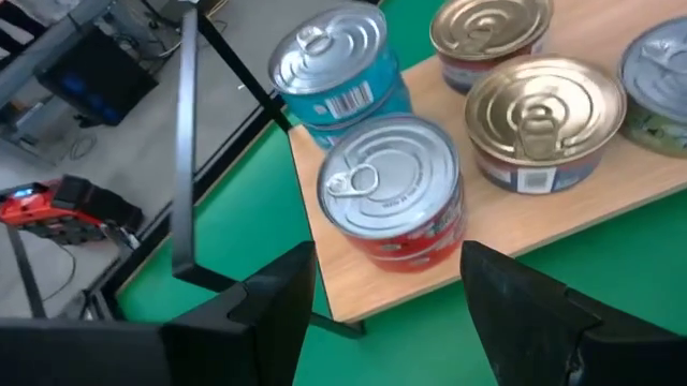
To bring the tool in line with the red-sided tin at (394, 193), nudge it right.
